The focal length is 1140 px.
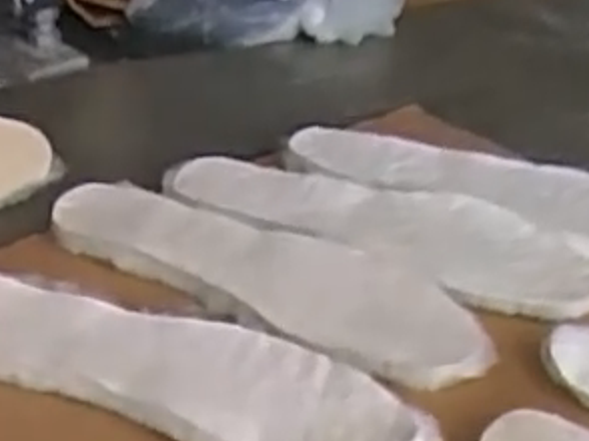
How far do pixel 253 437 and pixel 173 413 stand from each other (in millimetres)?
42

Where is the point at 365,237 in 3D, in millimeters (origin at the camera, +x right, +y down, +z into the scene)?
(44, 11, 729)

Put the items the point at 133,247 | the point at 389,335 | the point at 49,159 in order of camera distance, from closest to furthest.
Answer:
the point at 389,335, the point at 133,247, the point at 49,159

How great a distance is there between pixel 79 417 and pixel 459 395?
0.679 feet

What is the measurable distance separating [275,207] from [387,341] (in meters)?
0.163

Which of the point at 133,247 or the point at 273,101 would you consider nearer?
the point at 133,247

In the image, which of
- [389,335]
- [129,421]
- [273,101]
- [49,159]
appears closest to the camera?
[129,421]

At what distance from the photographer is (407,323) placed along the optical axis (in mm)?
646

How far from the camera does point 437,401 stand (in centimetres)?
62.4

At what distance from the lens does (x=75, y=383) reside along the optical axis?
58.9cm

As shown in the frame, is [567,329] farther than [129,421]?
Yes

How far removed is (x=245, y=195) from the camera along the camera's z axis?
77.5 centimetres

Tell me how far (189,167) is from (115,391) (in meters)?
0.248

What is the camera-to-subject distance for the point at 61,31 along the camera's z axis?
1.026 m

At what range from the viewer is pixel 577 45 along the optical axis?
3.803ft

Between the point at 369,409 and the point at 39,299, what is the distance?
0.196 metres

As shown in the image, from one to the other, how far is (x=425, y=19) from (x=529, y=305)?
507 mm

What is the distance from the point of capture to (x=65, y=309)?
63.2cm

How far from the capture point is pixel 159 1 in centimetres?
101.7

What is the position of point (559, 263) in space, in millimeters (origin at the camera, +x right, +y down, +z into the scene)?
(161, 27, 717)

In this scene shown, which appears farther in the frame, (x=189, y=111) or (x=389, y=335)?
(x=189, y=111)

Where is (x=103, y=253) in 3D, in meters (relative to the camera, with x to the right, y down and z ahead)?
(-0.119, 0.020, 0.702)

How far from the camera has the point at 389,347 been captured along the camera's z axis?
630 mm
